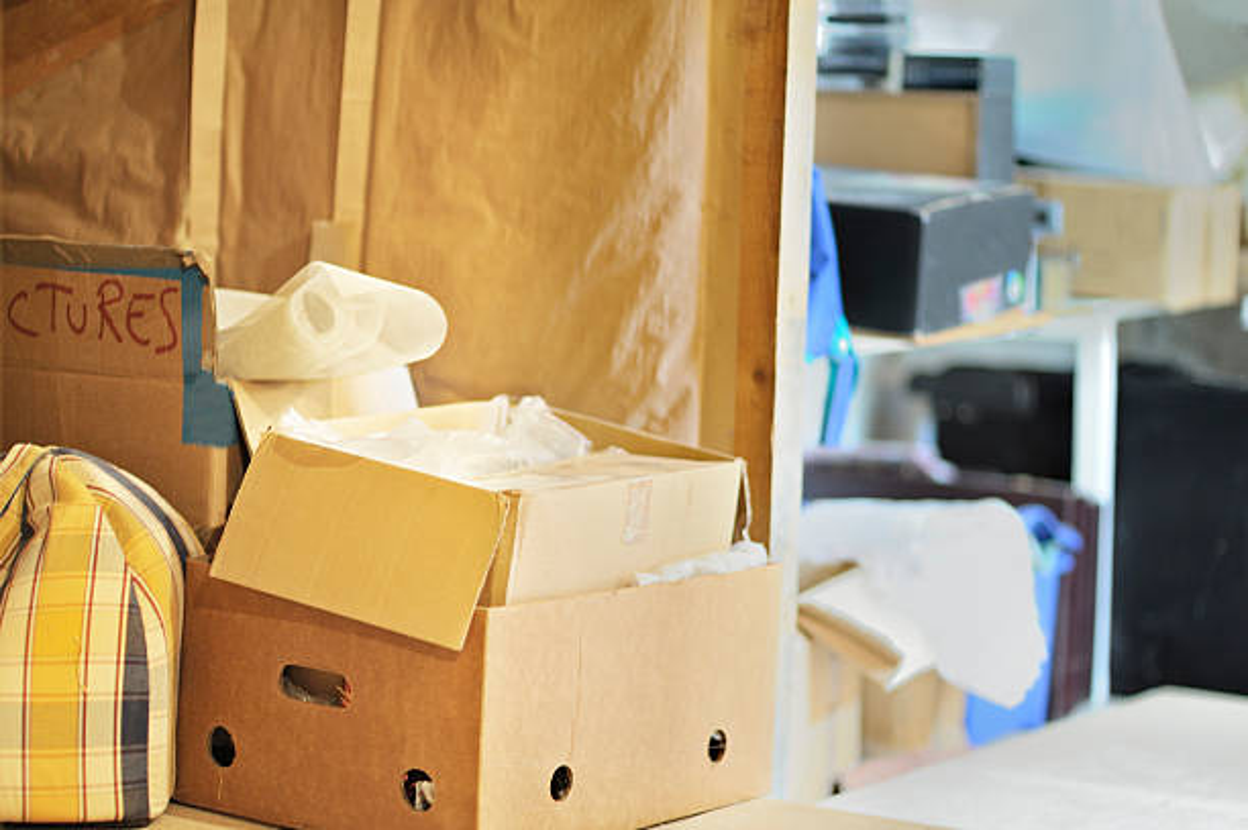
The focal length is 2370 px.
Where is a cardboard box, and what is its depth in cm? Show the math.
Location: (470, 529)
Edge pixels: (221, 541), (743, 504)
Size in the image = √((743 - 221)² + (541 - 504)²) = 523 px
Physical size ≈ 53.0 cm
Distance = focal length · physical size / size in the image = 2370 · 53.0 / 523 = 240.2 cm
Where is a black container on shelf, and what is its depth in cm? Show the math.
Location: (1004, 419)
Edge pixels: (912, 386), (1069, 437)
Size in the image = √((1069 - 912)² + (437 - 386)²) = 165 px
Physical size ≈ 31.0 cm
Distance = focal length · physical size / size in the image = 2370 · 31.0 / 165 = 445.3 cm
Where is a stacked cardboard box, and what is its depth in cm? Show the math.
Location: (1145, 239)
Edge pixels: (1020, 180), (1236, 262)
Size in the image = √((1236 - 1020)² + (262 - 180)²) = 231 px
Physical size ≈ 37.1 cm
Distance = focal length · physical size / size in the image = 2370 · 37.1 / 231 = 380.6 cm
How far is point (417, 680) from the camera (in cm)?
235.5
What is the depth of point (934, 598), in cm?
312.7
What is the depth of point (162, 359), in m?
2.522
